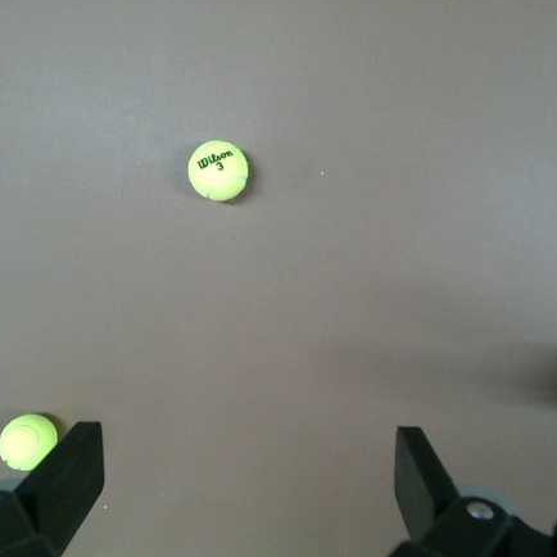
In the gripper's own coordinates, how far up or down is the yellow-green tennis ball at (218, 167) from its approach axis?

up by 0.137 m

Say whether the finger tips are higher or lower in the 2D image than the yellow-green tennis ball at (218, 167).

lower

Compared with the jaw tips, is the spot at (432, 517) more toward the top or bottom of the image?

bottom

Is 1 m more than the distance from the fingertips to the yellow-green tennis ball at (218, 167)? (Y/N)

Y

